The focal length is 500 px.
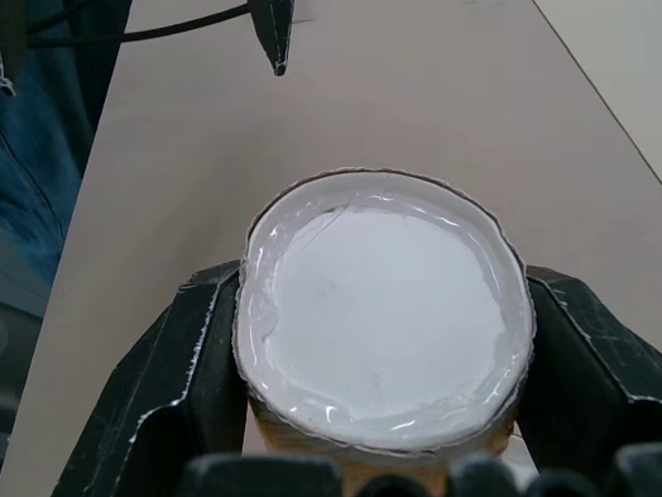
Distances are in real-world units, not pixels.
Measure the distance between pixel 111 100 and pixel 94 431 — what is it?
0.36 m

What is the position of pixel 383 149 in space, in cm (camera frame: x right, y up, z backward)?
(3.6, 6.9, -34.7)

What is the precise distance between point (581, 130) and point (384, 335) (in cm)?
36.1

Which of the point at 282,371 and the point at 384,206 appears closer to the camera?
the point at 282,371

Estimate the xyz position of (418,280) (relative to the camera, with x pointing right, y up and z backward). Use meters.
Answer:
(0.015, -0.005, -0.088)

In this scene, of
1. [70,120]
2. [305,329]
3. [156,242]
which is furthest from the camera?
[70,120]

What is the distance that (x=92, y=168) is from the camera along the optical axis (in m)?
0.33

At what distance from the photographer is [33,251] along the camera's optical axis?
797 mm

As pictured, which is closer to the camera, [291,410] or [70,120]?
[291,410]

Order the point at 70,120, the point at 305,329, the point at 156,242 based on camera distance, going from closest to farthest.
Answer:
the point at 305,329
the point at 156,242
the point at 70,120

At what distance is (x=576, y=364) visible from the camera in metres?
0.07

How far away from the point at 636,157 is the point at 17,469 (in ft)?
1.36

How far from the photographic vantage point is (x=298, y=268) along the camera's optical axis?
0.09 metres

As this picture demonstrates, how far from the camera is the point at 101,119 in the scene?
358mm

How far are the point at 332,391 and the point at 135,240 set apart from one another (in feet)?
0.80

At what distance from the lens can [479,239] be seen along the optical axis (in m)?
0.09

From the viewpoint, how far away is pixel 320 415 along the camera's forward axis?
0.07 meters

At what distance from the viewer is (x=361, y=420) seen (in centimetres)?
7.1

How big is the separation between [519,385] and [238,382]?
0.145 feet

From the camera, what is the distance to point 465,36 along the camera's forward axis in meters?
0.46

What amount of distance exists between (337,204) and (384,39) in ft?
1.30

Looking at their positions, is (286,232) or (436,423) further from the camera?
(286,232)

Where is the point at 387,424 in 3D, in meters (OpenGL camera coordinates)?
(0.008, -0.025, -0.070)
